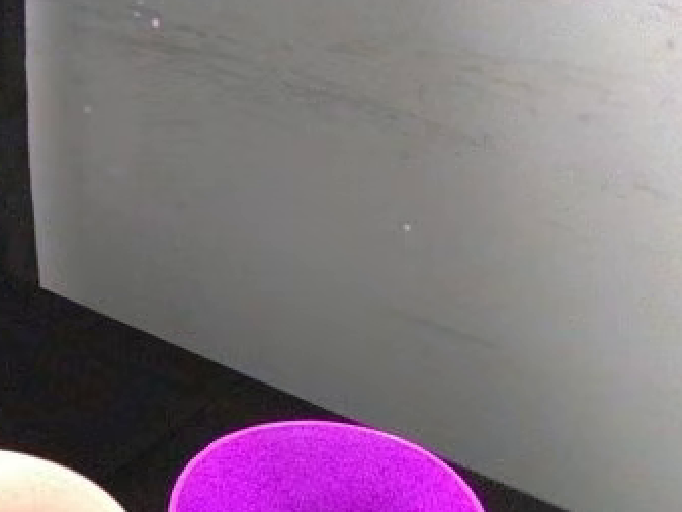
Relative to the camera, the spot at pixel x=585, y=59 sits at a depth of 27in.
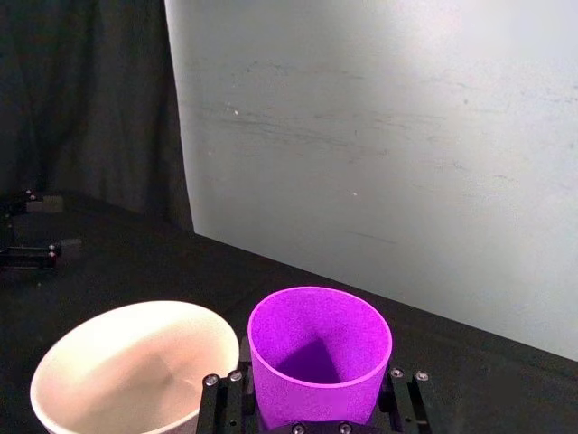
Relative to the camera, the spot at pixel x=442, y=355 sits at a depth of 15in.
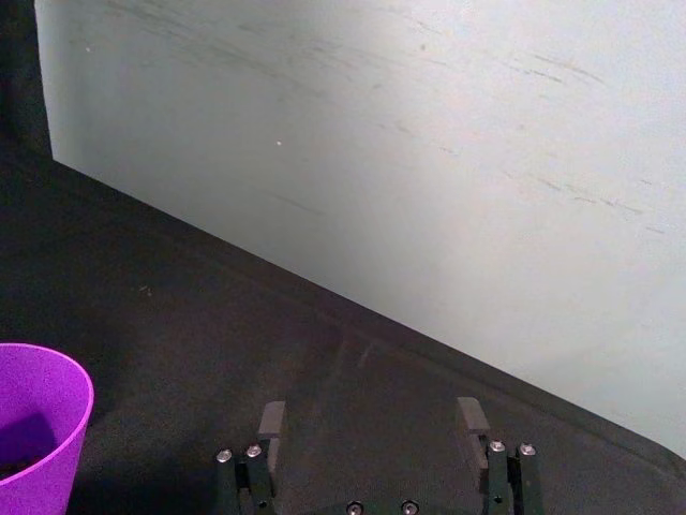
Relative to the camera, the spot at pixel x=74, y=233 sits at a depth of 15in.
